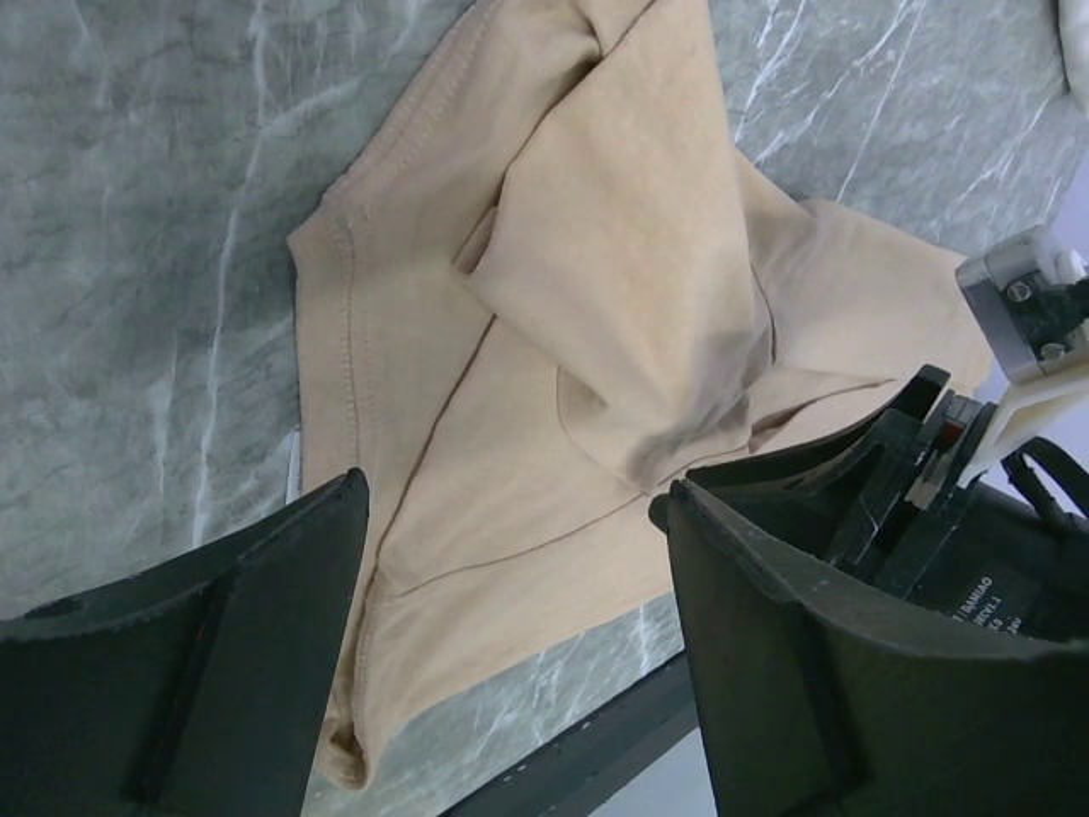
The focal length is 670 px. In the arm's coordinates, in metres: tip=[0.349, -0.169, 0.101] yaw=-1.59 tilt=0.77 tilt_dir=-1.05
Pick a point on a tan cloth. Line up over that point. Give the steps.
Tan cloth: pixel (565, 305)
Where the gripper would land: (346, 362)
Error right in the image ≈ 0.078 m
Error up in the image ≈ 0.005 m
Image right, in the arm's axes = (cos(yaw), sin(yaw)) = (cos(-1.59), sin(-1.59)) = (-0.019, -1.000)
Image up, in the arm's axes = (-sin(yaw), cos(yaw)) = (1.000, -0.019)
Move = error right × image right + error up × image up = 0.078 × (-0.019, -1.000) + 0.005 × (1.000, -0.019) = (0.004, -0.078) m
New position = tip + move = (0.349, -0.169) + (0.004, -0.078) = (0.353, -0.247) m
Length of the move = √(0.004² + (-0.078)²) = 0.078 m
Lined up before the move (within 0.02 m)? 0.078 ≥ 0.02, so no
